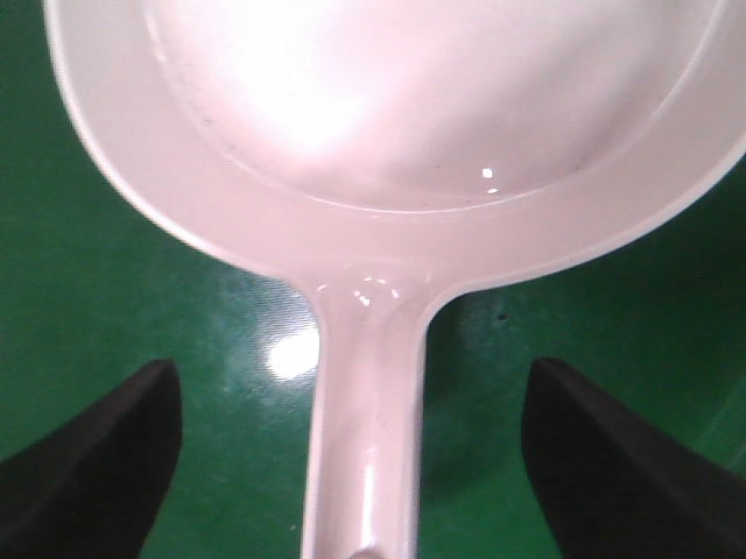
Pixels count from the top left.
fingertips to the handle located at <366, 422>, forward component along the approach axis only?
approx. 0.9 inches
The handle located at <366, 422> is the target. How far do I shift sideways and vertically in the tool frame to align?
0.1 inches right, 1.0 inches down
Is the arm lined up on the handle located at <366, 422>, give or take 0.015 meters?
no
